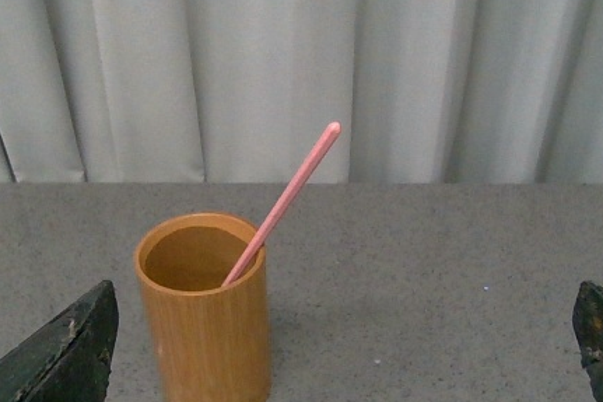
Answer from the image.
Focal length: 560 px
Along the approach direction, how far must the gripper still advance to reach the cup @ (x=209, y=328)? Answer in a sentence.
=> Looking down the gripper's axis, the fingertips are behind the cup @ (x=209, y=328) by 16.2 centimetres.
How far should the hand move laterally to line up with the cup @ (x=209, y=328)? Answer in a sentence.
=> Relative to the jaws, the side-to-side position of the cup @ (x=209, y=328) is 5.5 centimetres to the left.
